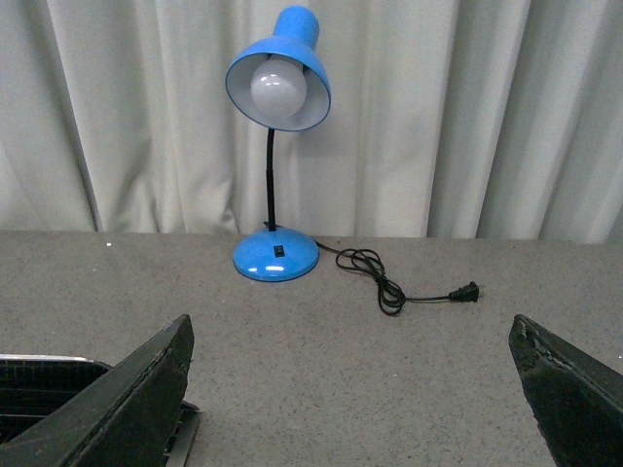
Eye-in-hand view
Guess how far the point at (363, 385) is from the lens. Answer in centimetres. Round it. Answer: 42 centimetres
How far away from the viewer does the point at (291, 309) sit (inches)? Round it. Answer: 21 inches
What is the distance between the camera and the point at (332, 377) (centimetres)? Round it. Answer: 43 centimetres
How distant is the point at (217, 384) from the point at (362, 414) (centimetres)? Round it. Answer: 16 centimetres
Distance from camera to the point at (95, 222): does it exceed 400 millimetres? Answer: Yep
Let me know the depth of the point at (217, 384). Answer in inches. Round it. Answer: 17 inches
